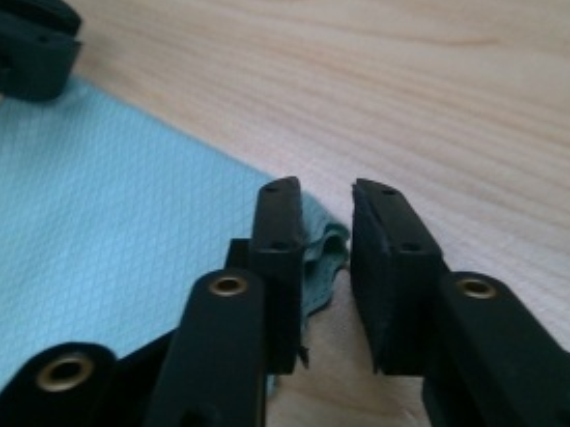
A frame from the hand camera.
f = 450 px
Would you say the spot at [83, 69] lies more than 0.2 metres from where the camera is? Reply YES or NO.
NO.
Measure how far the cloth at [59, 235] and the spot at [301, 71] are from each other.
About 0.091 metres.
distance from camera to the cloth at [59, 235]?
About 0.132 metres.
